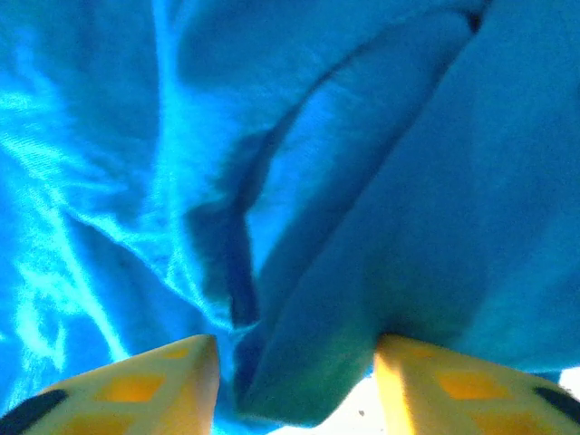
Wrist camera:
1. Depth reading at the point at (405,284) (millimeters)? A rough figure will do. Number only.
84
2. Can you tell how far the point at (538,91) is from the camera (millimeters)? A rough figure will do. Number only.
72
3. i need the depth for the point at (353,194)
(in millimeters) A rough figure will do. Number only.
82
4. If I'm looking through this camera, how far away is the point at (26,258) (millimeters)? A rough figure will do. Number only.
136
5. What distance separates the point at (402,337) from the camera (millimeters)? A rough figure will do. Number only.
85
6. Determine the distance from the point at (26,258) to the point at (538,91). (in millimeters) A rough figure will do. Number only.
171
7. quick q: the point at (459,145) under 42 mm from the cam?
no
